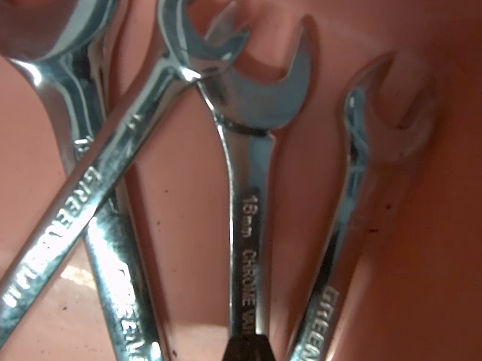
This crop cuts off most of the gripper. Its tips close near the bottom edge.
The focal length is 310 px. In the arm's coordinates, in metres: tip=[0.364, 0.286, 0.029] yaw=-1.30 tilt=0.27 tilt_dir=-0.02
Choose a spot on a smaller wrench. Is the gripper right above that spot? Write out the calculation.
Smaller wrench: pixel (378, 143)
Going straight down, the gripper lands at: (243, 323)
Gap right in the picture: about 0.041 m
Gap up in the picture: about 0.060 m
Picture right, in the arm's axes = (cos(yaw), sin(yaw)) = (cos(-1.30), sin(-1.30)) = (0.267, -0.964)
Picture up, in the arm's axes = (-sin(yaw), cos(yaw)) = (0.964, 0.267)
Move = gap right * picture right + gap up * picture up = 0.041 * (0.267, -0.964) + 0.060 * (0.964, 0.267) = (0.069, -0.024) m
Goal = tip + move = (0.364, 0.286) + (0.069, -0.024) = (0.433, 0.262) m
Distance to move = sqrt(0.069^2 + (-0.024)^2) = 0.073 m
Lined up (within 0.02 m)? 0.073 >= 0.02, so no
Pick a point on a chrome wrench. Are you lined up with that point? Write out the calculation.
Chrome wrench: pixel (182, 58)
Going straight down, the gripper lands at: (243, 323)
Gap right in the picture: about -0.018 m
Gap up in the picture: about 0.082 m
Picture right, in the arm's axes = (cos(yaw), sin(yaw)) = (cos(-1.30), sin(-1.30)) = (0.267, -0.964)
Picture up, in the arm's axes = (-sin(yaw), cos(yaw)) = (0.964, 0.267)
Move = gap right * picture right + gap up * picture up = -0.018 * (0.267, -0.964) + 0.082 * (0.964, 0.267) = (0.074, 0.039) m
Goal = tip + move = (0.364, 0.286) + (0.074, 0.039) = (0.438, 0.325) m
Distance to move = sqrt(0.074^2 + 0.039^2) = 0.084 m
Lined up (within 0.02 m)? 0.084 >= 0.02, so no
